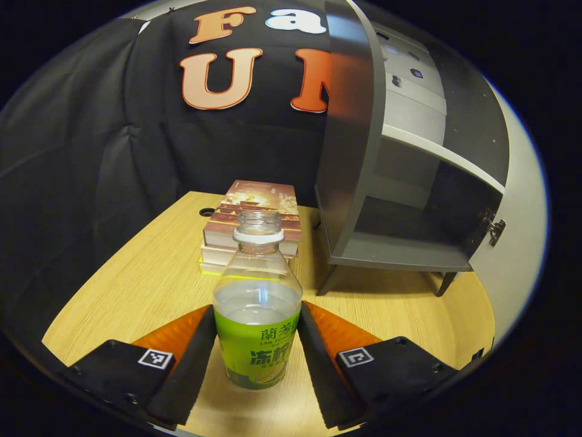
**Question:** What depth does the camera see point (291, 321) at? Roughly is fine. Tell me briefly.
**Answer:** Close to 11 centimetres.

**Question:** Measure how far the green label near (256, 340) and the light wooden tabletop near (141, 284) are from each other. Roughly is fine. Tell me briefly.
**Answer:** My estimate is 32 centimetres.

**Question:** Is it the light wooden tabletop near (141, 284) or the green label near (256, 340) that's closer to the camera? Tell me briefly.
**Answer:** The green label.

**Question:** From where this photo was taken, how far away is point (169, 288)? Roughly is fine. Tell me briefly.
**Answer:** Estimated at 29 centimetres.

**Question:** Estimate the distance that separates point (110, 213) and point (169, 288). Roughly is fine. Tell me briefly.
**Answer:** The distance is about 58 centimetres.

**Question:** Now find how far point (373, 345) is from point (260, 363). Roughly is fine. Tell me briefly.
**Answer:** Around 9 centimetres.

